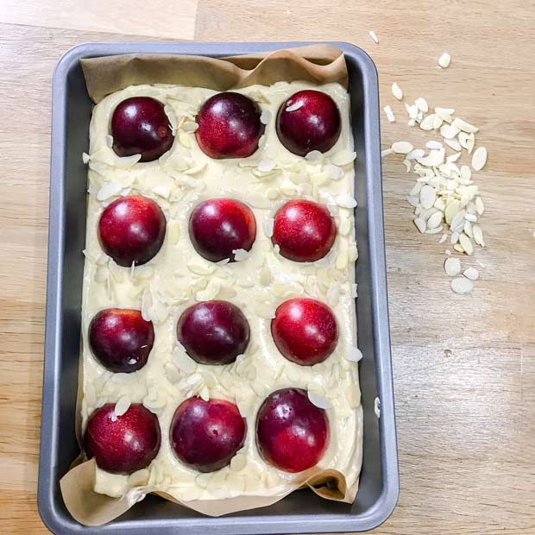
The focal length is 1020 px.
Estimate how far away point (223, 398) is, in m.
0.696
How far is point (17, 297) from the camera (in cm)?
74.4
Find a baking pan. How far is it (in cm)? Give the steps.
Position in the image: (69, 322)
Edges: (131, 42), (269, 532)
Span in pixels = √((269 - 131)² + (532 - 42)²) = 509 px
True span ≈ 34.0 cm
Depth = focal length × true span / span in pixels = 1020 × 34.0 / 509 = 68.1 cm
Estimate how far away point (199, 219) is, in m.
0.703
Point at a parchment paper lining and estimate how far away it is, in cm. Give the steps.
Position in the image: (216, 79)
Edges: (174, 500), (219, 59)
Span in pixels = √((219 - 174)² + (500 - 59)²) = 443 px
True span ≈ 31.0 cm
Depth = focal length × true span / span in pixels = 1020 × 31.0 / 443 = 71.4 cm
